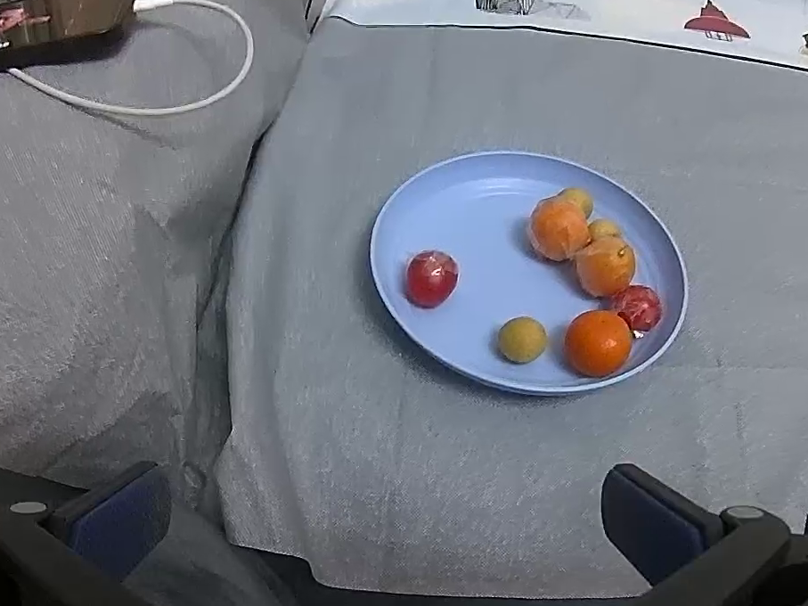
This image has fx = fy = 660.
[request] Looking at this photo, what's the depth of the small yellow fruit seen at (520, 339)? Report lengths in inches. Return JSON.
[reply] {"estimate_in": 14.3}
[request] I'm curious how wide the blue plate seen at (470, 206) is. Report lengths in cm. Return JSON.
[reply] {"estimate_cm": 19.7}
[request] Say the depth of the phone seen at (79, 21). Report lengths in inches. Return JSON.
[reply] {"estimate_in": 12.0}
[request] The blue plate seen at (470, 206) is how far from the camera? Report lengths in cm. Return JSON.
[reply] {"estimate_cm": 44.5}
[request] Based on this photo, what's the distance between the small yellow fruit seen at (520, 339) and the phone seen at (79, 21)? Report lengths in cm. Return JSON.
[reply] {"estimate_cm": 30.0}
